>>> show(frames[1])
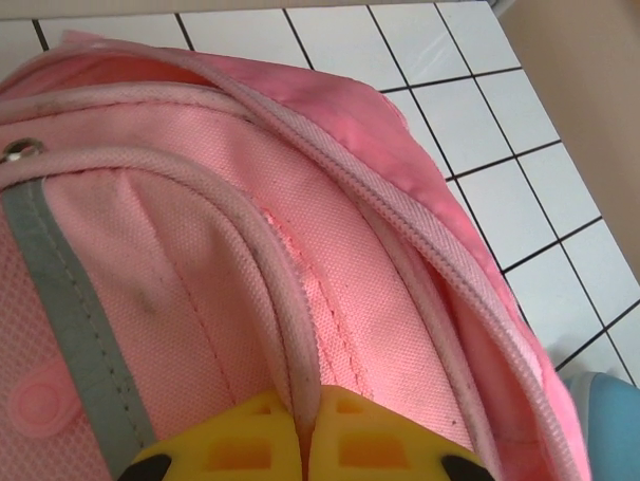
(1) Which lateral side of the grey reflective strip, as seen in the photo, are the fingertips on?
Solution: right
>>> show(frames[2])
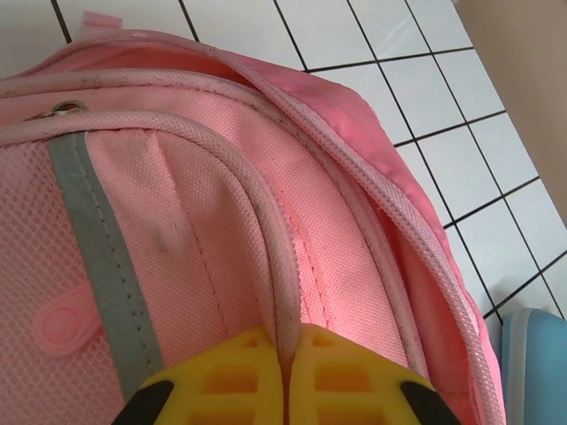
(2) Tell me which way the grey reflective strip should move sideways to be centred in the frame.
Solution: right
